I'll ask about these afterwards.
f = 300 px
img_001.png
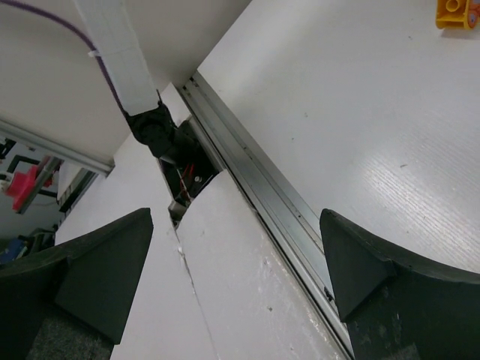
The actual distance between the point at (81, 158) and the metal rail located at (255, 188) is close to 22 inches.
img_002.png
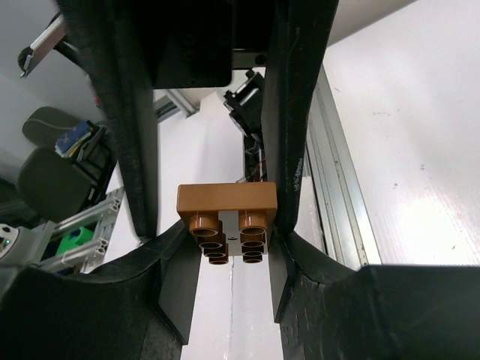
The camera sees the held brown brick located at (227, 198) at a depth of 4 inches.
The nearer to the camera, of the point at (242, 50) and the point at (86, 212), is the point at (242, 50).
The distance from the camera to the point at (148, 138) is 4 inches.
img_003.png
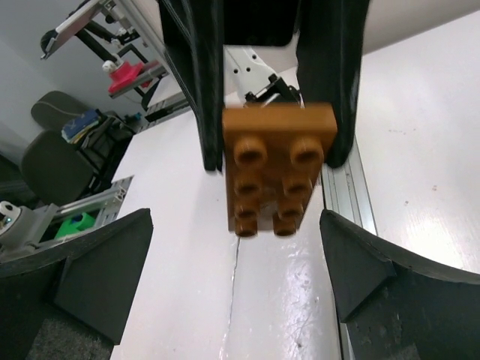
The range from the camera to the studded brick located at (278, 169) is 4 inches.
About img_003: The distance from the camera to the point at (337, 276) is 5 inches.
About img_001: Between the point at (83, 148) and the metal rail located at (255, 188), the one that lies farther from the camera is the point at (83, 148).
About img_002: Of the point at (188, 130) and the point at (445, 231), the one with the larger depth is the point at (188, 130).
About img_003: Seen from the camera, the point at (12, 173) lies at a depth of 92 inches.
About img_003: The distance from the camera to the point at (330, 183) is 19 inches.
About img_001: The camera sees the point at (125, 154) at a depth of 31 inches.
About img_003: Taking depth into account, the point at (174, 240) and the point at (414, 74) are 22 inches apart.
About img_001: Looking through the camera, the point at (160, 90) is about 30 inches away.
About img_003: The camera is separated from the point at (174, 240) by 23 inches.
